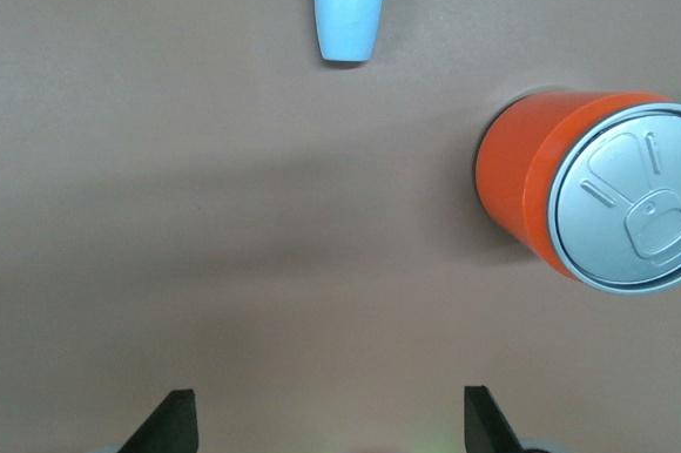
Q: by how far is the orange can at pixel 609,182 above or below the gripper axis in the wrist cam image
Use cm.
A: 7.3 centimetres up.
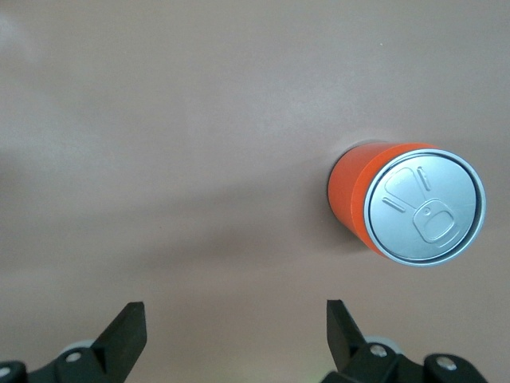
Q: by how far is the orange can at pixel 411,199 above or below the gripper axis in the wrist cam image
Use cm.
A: 2.1 centimetres up.
